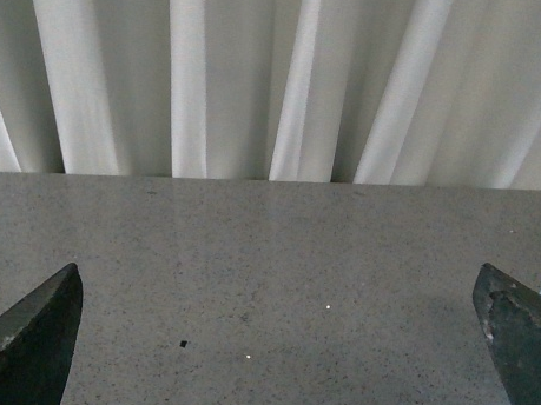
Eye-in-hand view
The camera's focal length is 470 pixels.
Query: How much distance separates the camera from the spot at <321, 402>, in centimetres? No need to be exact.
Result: 39
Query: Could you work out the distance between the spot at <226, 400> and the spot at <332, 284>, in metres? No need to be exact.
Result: 0.17
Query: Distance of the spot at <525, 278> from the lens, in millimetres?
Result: 538
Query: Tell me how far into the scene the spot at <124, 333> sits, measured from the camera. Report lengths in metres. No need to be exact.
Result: 0.43
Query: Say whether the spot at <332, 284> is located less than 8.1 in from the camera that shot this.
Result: no
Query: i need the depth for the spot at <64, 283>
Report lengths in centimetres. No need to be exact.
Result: 9
